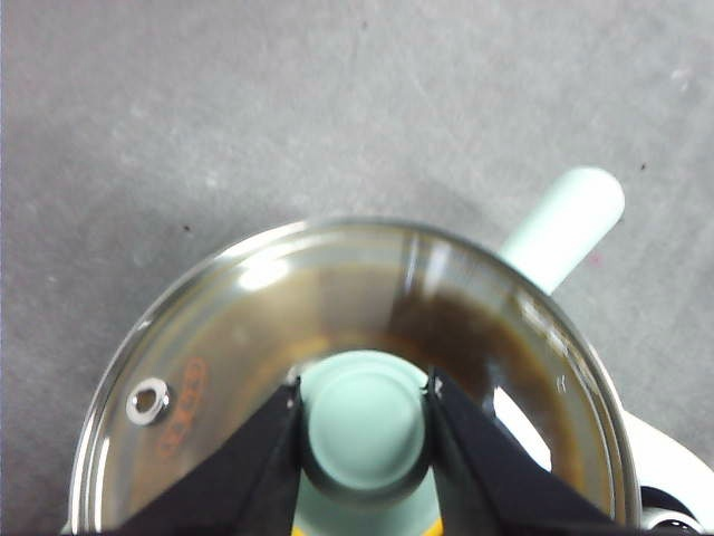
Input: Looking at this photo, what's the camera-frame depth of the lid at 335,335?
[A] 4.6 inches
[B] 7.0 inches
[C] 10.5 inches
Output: [B] 7.0 inches
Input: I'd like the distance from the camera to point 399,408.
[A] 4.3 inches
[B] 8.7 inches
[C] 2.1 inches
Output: [A] 4.3 inches
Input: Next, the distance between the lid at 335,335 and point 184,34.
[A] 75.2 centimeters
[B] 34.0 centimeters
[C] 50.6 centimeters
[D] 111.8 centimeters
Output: [B] 34.0 centimeters
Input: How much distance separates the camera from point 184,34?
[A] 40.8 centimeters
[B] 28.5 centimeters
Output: [A] 40.8 centimeters
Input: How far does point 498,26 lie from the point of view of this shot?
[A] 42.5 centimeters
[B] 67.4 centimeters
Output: [A] 42.5 centimeters
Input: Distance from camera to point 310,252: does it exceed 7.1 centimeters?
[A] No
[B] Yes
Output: [B] Yes
